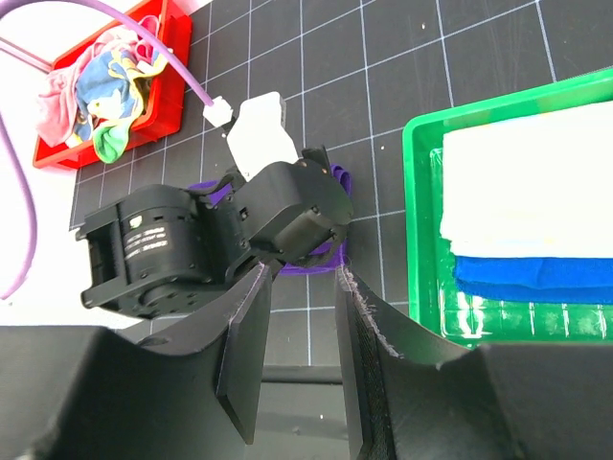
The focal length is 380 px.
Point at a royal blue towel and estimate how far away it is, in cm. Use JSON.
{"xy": [552, 280], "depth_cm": 34.0}
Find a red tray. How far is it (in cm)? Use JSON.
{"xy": [160, 120], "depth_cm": 67.1}
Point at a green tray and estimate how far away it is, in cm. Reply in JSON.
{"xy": [469, 320], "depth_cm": 38.8}
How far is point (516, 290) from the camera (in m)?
0.360
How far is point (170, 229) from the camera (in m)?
0.237
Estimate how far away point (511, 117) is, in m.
0.368
